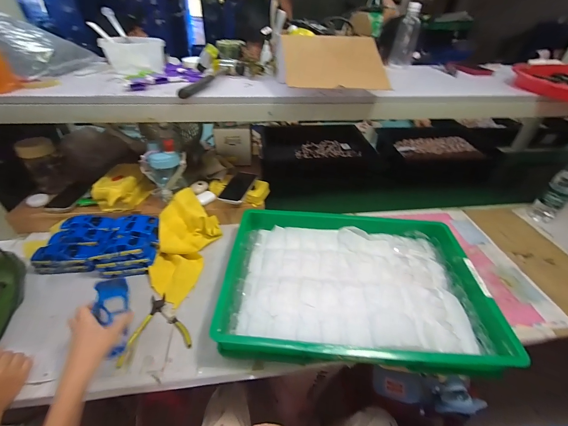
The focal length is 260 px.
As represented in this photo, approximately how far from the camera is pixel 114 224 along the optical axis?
76.2cm

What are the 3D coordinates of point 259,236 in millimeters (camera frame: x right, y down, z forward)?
(-68, 66, 721)

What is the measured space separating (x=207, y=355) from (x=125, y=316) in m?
0.17

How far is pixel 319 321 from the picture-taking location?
523 millimetres

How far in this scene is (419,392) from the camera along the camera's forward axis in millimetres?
703

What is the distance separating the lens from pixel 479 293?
0.56m

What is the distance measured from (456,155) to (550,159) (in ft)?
1.71

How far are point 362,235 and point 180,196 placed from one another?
514 mm

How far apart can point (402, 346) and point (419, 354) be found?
0.092 feet

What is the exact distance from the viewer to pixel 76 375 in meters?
0.36

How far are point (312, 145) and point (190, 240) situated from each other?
742 millimetres

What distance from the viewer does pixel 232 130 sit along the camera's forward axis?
0.89 meters

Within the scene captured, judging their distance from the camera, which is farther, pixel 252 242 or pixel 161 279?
pixel 252 242

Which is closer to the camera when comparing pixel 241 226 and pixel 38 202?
pixel 241 226

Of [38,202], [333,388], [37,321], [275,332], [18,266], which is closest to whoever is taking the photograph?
[275,332]

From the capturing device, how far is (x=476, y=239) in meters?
0.78

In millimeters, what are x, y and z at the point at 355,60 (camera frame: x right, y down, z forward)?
(169, -362, 622)

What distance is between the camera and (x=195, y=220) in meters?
0.72

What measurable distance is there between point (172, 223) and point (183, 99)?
1.040 feet

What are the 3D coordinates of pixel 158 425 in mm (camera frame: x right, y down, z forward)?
(-518, 874, 1074)

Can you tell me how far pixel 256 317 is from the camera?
520 millimetres

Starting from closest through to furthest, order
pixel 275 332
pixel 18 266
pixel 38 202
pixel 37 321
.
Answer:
pixel 275 332, pixel 37 321, pixel 18 266, pixel 38 202

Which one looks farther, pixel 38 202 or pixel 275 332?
pixel 38 202
